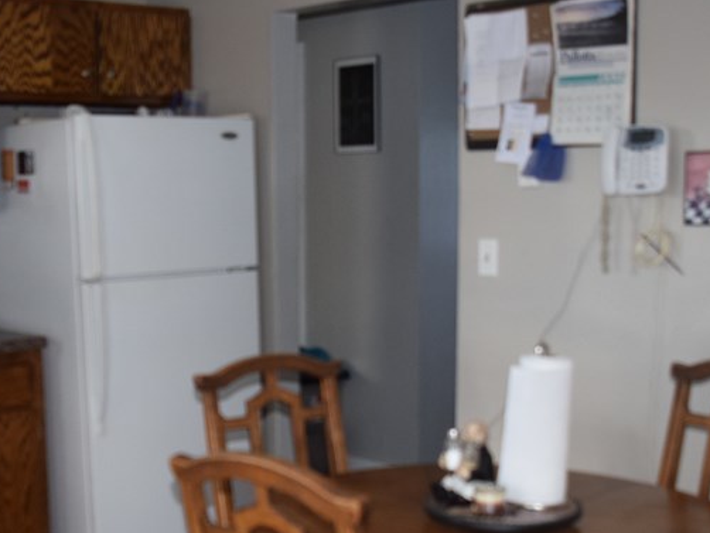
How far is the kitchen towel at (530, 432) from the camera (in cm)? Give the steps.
Opposite edges: (538, 353), (531, 509)
True size across the line of sight: about 34.5 cm
Size in pixels = sqrt((538 - 531)^2 + (509 - 353)^2) = 156 px
Focal length: about 1150 px
Distance from the camera = focal length * true size / size in pixels = 1150 * 34.5 / 156 = 254.3 cm
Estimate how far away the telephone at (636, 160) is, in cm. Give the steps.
Opposite edges: (636, 125), (636, 196)
True size across the line of sight: about 20.3 cm
Size in pixels = 196 - 125 = 71 px
Distance from the camera = focal length * true size / size in pixels = 1150 * 20.3 / 71 = 328.8 cm
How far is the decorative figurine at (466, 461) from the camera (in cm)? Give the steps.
Opposite edges: (471, 422), (471, 505)
True size across the line of sight: about 18.4 cm
Size in pixels = 505 - 422 = 83 px
Distance from the camera = focal length * true size / size in pixels = 1150 * 18.4 / 83 = 254.9 cm
